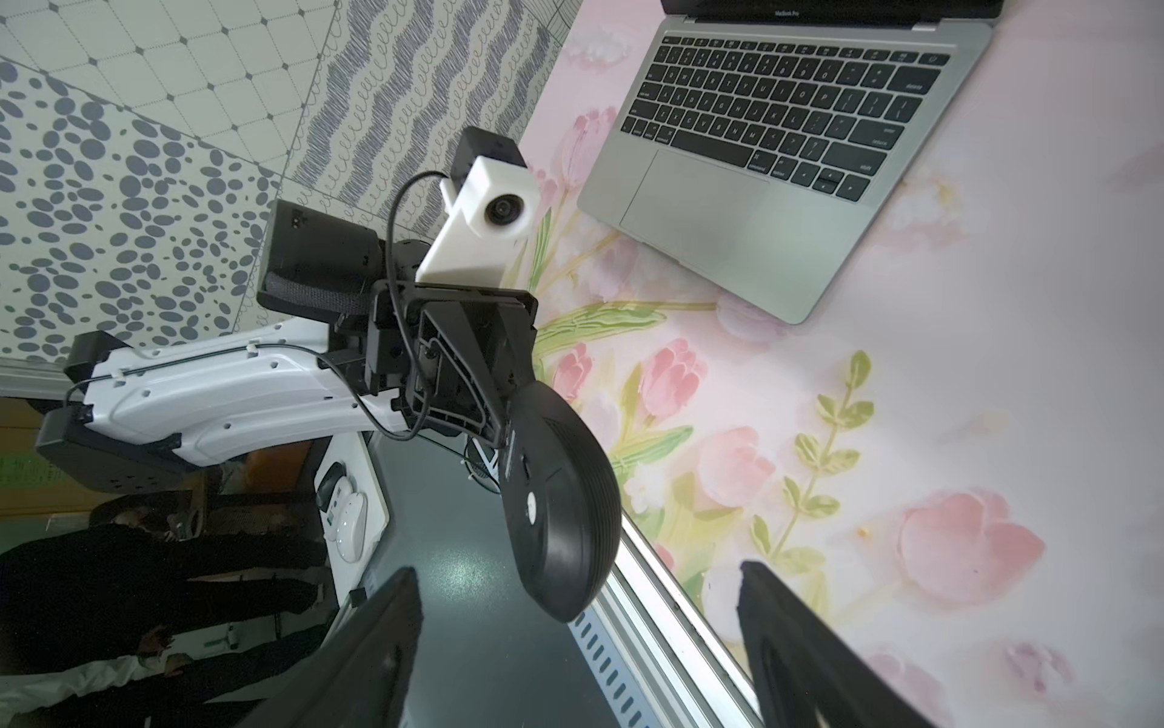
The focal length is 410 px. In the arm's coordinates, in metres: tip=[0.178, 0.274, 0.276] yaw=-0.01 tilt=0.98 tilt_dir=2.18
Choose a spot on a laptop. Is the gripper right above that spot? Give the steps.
Laptop: pixel (786, 102)
Where the gripper would land: (824, 517)
Error right in the image ≈ 0.018 m (measured parallel to the ground, though from here the point appears left of the landing spot)
Error up in the image ≈ 0.314 m
Image right, in the arm's axes = (cos(yaw), sin(yaw)) = (cos(-0.01), sin(-0.01)) = (1.000, -0.010)
Image up, in the arm's axes = (-sin(yaw), cos(yaw)) = (0.010, 1.000)
Move = error right × image right + error up × image up = 0.018 × (1.000, -0.010) + 0.314 × (0.010, 1.000) = (0.021, 0.314) m
Target = tip + move = (0.178, 0.274) + (0.021, 0.314) = (0.199, 0.588) m
Distance to move = √(0.021² + 0.314²) = 0.315 m
Lined up (within 0.02 m)? 0.315 ≥ 0.02, so no
